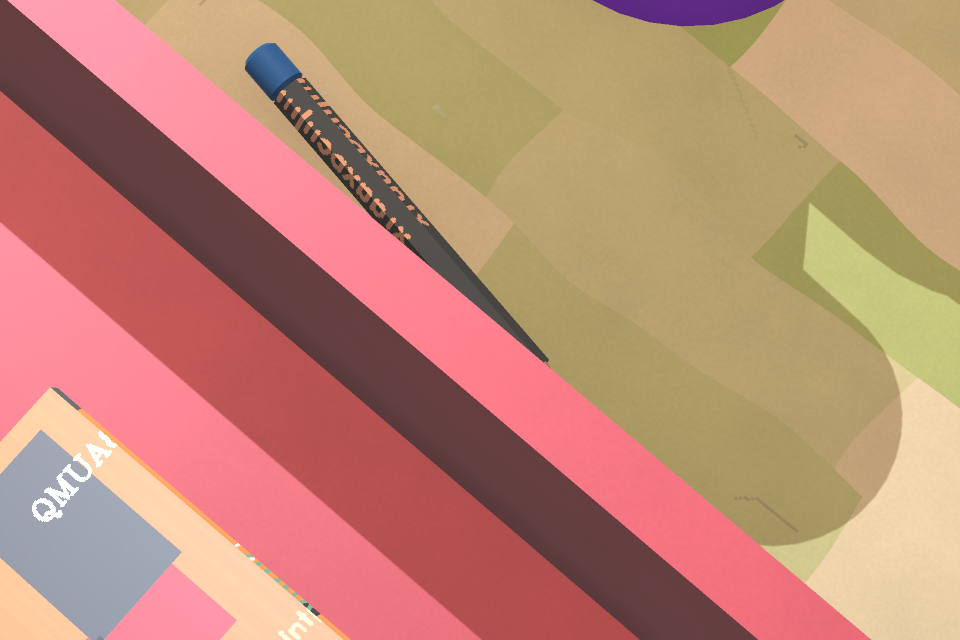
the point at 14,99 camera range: 0.552 meters
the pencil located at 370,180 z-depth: 0.549 meters
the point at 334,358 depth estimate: 0.519 meters
